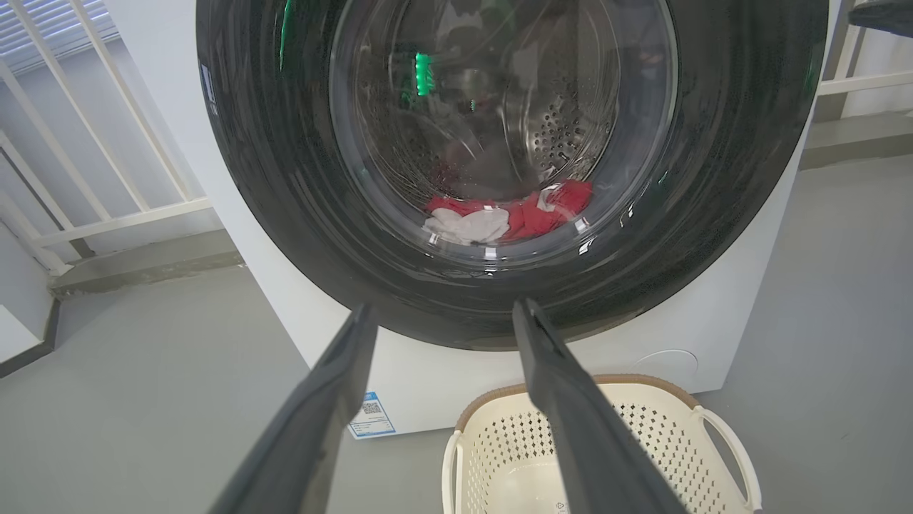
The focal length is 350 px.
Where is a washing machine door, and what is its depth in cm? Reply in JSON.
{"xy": [713, 179], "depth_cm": 28.8}
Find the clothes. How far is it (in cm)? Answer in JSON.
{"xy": [524, 215], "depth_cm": 39.7}
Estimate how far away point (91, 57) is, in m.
0.791
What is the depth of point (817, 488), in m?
0.376
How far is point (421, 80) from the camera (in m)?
0.329
